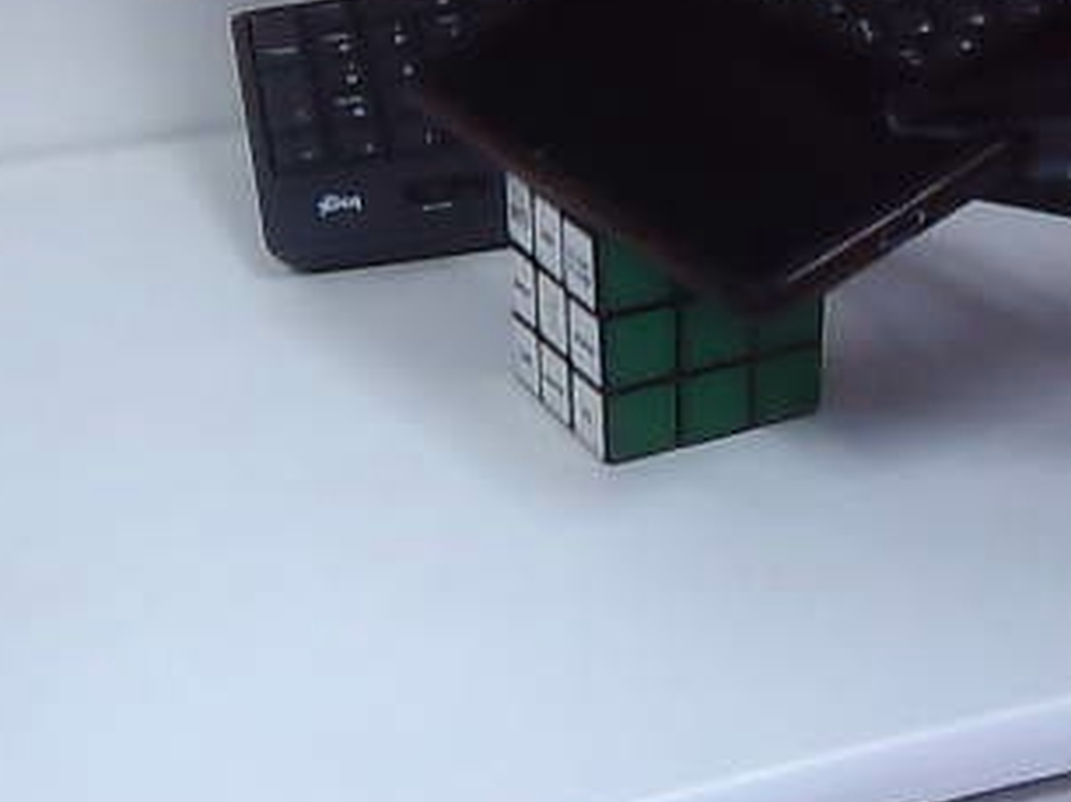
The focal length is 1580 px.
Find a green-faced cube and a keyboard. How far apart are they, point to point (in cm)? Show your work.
Green-faced cube: at (652, 369), depth: about 36.5 cm
Keyboard: at (362, 180), depth: about 50.1 cm
Offset across the image: about 10.4 cm
Depth offset = 50.1 - 36.5 = 13.6 cm
Straight-line distance = sqrt(offset across the image^2 + depth offset^2) = sqrt(10.4^2 + 13.6^2) = 17.1 cm
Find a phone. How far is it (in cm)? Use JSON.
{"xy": [722, 141], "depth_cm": 34.4}
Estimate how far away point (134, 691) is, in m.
0.318
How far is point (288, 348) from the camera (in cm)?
45.0
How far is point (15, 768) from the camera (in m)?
0.301
